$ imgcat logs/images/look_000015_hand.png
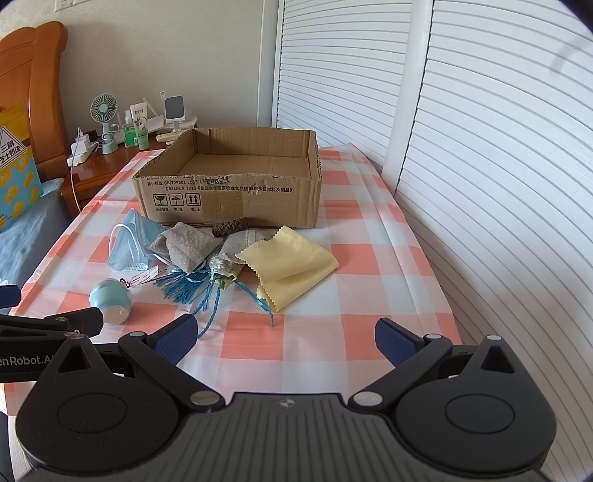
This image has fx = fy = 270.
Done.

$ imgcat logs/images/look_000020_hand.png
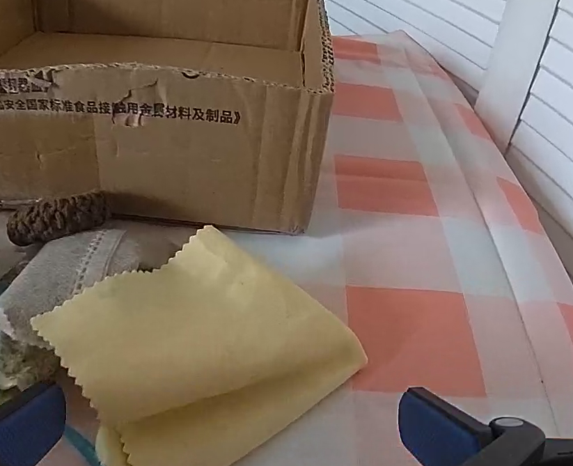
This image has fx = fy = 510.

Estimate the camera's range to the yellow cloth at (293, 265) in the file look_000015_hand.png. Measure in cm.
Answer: 29.0cm
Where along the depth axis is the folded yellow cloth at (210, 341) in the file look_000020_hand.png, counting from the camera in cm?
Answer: 16.3cm
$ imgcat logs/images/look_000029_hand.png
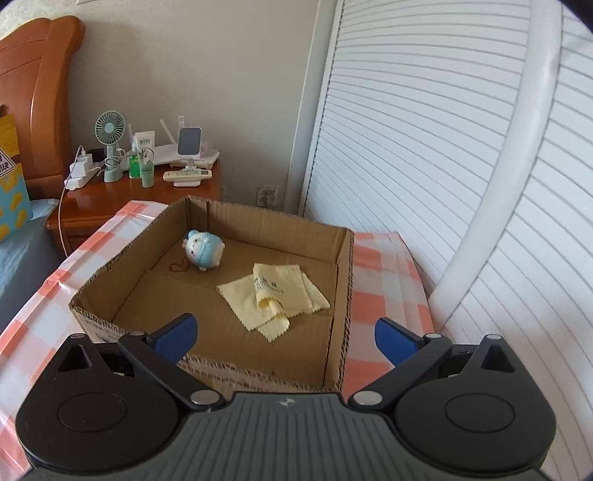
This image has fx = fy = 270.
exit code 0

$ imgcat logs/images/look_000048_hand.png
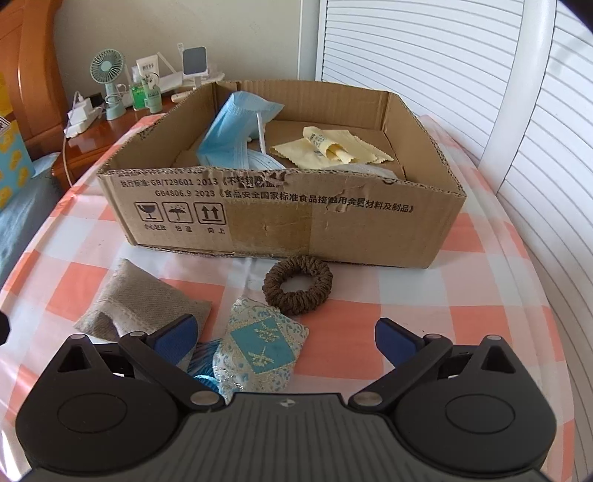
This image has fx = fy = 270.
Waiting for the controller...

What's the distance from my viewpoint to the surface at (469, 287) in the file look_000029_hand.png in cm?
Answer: 31.6cm
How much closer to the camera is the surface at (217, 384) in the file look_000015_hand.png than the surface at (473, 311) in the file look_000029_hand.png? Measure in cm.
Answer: 9.8cm
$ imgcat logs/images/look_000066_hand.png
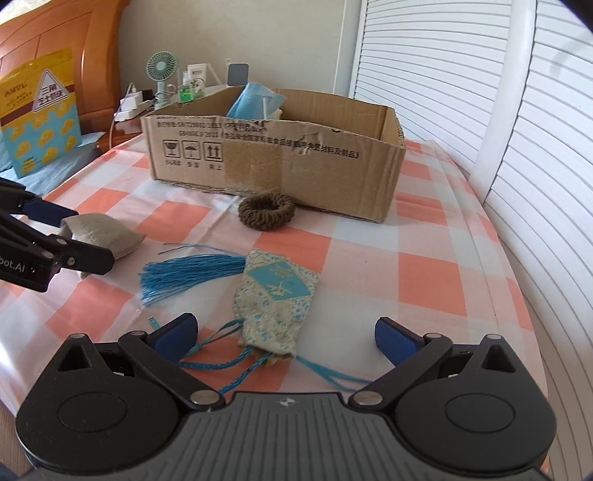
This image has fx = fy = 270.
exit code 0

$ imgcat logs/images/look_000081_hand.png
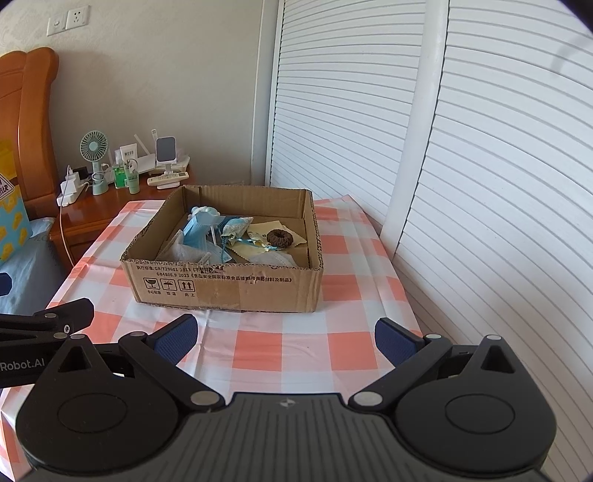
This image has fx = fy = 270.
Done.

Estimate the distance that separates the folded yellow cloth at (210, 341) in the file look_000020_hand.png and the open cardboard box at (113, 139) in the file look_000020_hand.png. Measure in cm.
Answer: 10.3cm
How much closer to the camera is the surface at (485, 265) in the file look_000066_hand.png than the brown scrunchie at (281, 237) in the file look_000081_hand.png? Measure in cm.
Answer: 26.0cm
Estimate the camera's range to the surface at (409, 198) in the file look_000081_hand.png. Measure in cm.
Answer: 45.5cm
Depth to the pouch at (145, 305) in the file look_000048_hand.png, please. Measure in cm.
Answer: 15.0cm
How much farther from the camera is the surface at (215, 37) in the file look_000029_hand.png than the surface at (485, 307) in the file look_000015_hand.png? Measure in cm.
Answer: 30.7cm
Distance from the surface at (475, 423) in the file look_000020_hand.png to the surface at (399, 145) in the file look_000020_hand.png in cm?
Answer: 25.6cm
